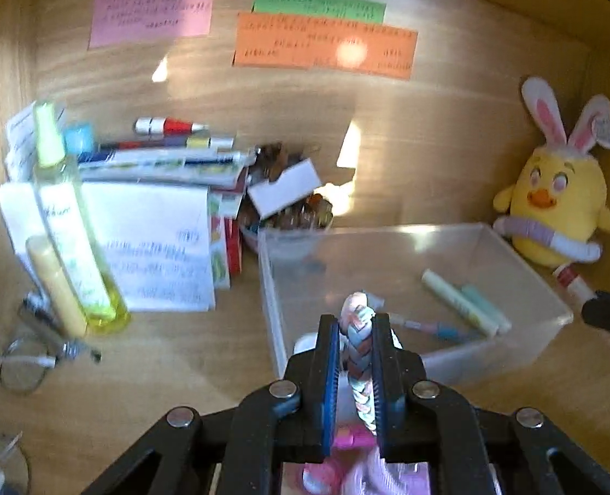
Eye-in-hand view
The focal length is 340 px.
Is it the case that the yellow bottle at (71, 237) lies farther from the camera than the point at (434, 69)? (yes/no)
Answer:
No
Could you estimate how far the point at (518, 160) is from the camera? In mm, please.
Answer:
Approximately 439 millimetres.
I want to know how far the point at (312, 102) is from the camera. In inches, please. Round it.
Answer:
About 14 inches.
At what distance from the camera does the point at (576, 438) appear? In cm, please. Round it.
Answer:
Estimated at 19 centimetres.
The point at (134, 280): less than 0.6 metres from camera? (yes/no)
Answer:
Yes
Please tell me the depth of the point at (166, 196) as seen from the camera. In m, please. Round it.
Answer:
It's 0.24 metres away.
